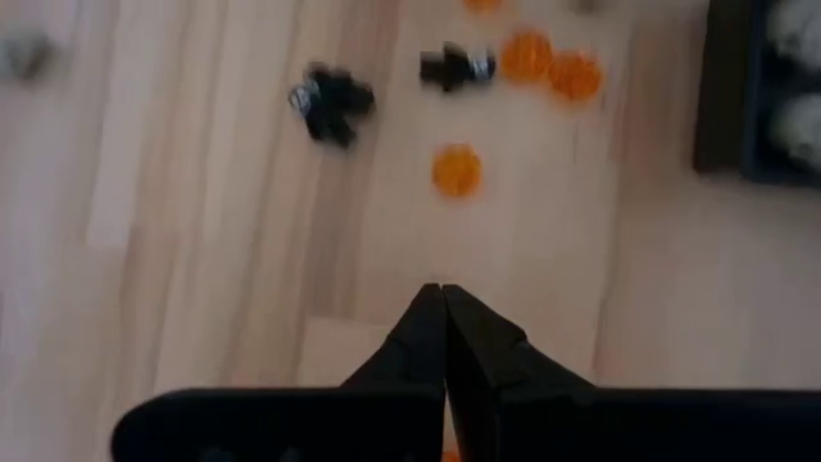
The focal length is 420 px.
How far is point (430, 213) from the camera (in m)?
0.20
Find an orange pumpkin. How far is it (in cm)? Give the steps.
Location: (457, 164)
Opposite edges: (456, 145), (456, 196)
Size in the image = 196 - 145 = 51 px
Physical size ~ 2.4 cm
Depth = focal length * physical size / size in the image = 420 * 2.4 / 51 = 19.8 cm
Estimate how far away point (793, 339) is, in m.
0.18
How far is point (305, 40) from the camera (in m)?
0.20
